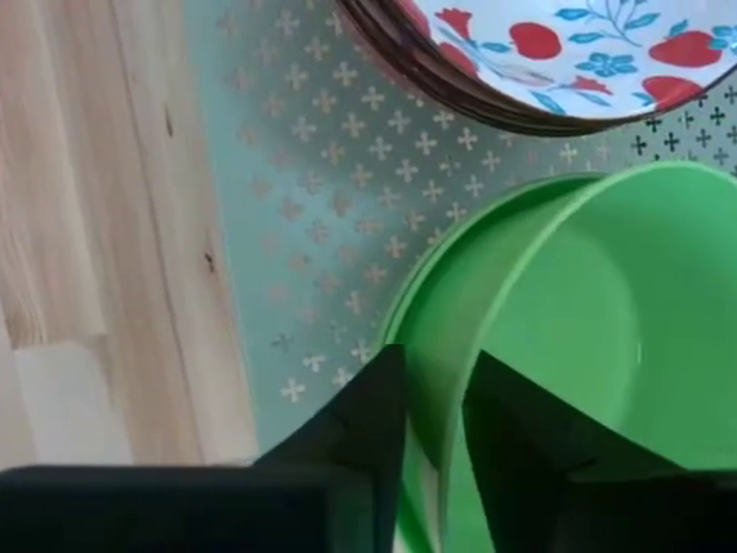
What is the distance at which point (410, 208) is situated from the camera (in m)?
0.166

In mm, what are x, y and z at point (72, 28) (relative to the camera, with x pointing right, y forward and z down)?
(-150, 257, -126)

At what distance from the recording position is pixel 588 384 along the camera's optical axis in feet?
0.502

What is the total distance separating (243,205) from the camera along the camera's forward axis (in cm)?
15.2

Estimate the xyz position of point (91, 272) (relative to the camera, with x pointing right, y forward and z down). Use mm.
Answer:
(-145, 264, -2)

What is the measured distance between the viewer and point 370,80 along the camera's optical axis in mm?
161

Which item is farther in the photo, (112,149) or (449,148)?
(112,149)

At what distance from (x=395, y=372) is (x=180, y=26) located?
257 mm

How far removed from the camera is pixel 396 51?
0.347 ft

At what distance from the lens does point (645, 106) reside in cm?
11.0

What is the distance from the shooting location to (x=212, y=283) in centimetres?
28.1

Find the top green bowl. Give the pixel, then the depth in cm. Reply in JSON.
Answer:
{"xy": [614, 338], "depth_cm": 15.1}

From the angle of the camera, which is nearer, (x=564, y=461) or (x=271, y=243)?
(x=564, y=461)

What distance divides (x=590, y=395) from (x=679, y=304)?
0.038 metres

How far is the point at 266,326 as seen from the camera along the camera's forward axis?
155mm

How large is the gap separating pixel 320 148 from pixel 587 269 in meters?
0.088

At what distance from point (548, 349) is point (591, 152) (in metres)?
0.083

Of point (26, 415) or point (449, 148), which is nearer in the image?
point (449, 148)
